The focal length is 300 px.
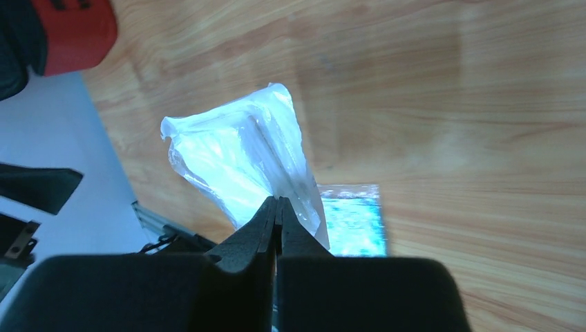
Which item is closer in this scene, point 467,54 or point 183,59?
point 467,54

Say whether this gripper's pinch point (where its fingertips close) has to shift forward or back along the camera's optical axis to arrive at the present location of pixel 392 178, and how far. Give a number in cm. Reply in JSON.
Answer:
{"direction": "forward", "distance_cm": 5.5}

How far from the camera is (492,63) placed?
5.48 inches

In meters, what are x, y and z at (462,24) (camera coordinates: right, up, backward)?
(0.083, 0.067, -0.141)

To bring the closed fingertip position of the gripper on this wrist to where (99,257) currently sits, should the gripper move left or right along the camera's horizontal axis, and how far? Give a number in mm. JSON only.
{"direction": "left", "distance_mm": 16}

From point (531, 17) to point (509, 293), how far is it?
153mm

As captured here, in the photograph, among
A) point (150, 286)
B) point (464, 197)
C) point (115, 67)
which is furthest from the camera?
point (115, 67)

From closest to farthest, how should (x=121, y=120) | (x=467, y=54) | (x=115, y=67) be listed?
1. (x=467, y=54)
2. (x=115, y=67)
3. (x=121, y=120)

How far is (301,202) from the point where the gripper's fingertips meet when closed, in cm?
1.6

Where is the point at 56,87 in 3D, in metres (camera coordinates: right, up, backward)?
(-0.518, 0.170, -0.652)

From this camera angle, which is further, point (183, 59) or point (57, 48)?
point (57, 48)

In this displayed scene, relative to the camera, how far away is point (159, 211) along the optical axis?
2.106ft

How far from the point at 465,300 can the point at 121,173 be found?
78.9 cm

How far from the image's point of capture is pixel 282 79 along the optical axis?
9.31 inches

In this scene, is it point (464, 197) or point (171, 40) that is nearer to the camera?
point (464, 197)

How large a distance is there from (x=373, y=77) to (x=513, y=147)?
8.4 cm

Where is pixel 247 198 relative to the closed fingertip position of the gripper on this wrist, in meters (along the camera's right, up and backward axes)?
(-0.018, 0.001, -0.013)

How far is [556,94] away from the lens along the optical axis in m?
0.128

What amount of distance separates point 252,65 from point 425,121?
0.492ft

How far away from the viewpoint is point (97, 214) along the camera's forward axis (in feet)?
2.391

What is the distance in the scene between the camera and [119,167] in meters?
0.755

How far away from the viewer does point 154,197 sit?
0.621m

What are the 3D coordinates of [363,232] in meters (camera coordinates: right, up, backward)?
(0.058, -0.055, -0.237)

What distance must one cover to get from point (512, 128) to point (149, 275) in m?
0.169

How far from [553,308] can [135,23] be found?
1.545ft

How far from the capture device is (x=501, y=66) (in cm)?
13.7

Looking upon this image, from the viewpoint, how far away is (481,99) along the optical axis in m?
0.148
